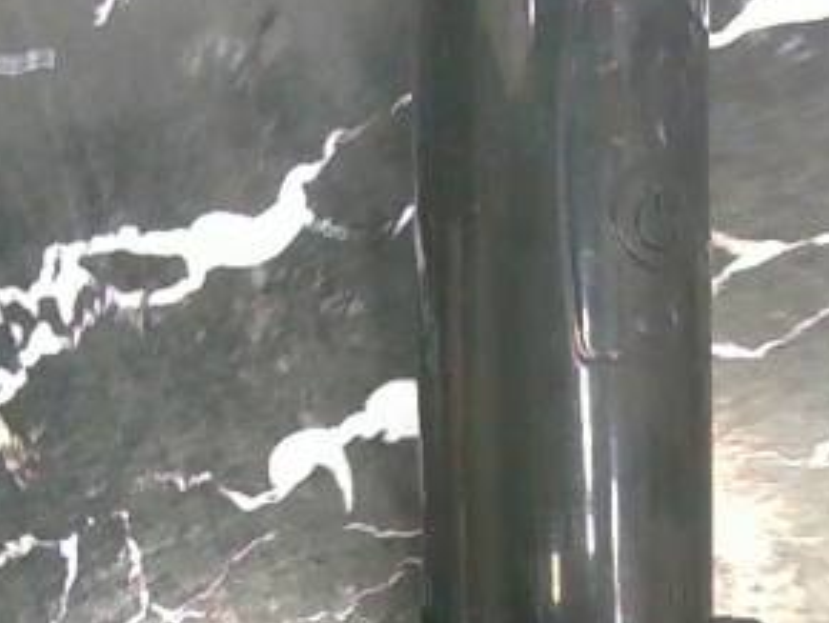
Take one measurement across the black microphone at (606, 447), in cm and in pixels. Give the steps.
True span ≈ 3.1 cm
Edge pixels: (424, 447), (710, 447)
Apparent span = 710 − 424 = 286 px
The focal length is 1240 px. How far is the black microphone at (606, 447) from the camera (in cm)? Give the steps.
Depth = focal length × true span ÷ apparent span = 1240 × 3.1 ÷ 286 = 13.4 cm
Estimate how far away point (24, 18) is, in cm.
17.8
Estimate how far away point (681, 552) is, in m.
0.131
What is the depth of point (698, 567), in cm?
13.4
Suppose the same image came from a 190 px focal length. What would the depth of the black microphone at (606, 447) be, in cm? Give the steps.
Depth = focal length × true span ÷ apparent span = 190 × 3.1 ÷ 286 = 2.1 cm
